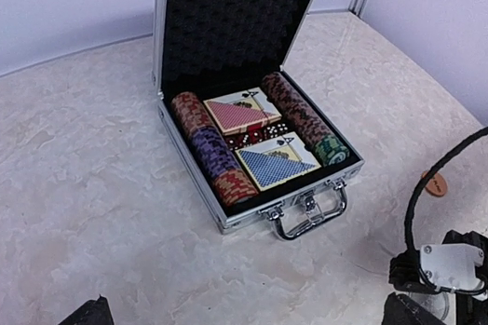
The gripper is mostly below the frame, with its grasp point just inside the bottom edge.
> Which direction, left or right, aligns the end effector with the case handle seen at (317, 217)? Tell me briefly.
Right, that's it.
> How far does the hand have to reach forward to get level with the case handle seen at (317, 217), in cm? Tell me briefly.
23.9cm in the pointing direction.
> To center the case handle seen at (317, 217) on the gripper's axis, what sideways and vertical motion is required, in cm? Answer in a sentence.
The gripper should go 8.6cm to the right and 13.9cm down.
